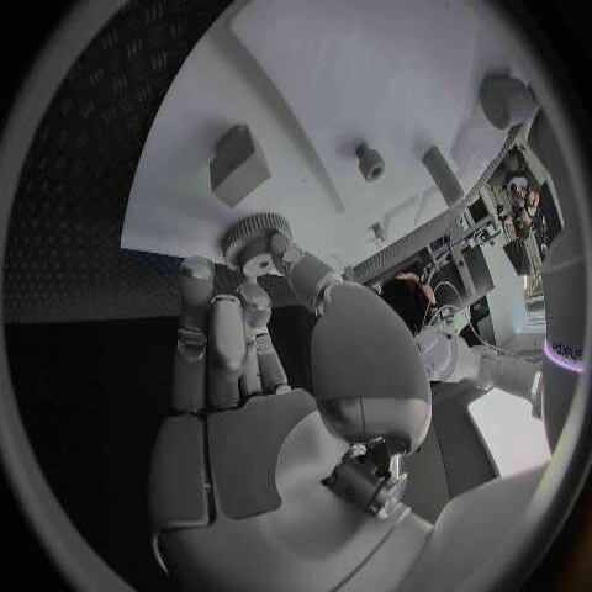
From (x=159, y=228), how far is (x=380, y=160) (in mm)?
132

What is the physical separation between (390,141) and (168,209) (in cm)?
13.5

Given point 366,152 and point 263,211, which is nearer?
point 366,152

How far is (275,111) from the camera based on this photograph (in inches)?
2.24

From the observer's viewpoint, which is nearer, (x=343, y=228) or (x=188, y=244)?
(x=188, y=244)

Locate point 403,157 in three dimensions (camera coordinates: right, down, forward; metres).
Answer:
(0.080, -0.079, 0.086)

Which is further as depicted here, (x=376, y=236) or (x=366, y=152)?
(x=376, y=236)

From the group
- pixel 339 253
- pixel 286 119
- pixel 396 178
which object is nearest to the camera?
pixel 286 119

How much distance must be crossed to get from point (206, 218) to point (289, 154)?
6.2 centimetres

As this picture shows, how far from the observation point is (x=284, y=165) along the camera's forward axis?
0.087 m

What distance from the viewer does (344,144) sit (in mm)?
70

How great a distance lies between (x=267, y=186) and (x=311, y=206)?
47 millimetres

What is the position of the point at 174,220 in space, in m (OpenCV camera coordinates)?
(-0.073, -0.038, 0.085)

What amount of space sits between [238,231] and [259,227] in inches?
0.61

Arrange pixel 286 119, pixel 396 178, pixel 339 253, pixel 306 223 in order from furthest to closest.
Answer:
1. pixel 339 253
2. pixel 306 223
3. pixel 396 178
4. pixel 286 119

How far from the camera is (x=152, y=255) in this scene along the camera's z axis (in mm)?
104

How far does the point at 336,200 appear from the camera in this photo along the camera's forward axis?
0.134 meters

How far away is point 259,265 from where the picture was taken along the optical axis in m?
0.133

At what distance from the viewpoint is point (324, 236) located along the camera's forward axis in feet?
0.618

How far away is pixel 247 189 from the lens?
0.200 ft

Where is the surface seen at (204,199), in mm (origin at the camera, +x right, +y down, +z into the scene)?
(-51, -45, 84)

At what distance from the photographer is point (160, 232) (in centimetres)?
8.7

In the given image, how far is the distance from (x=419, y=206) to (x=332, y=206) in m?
0.162
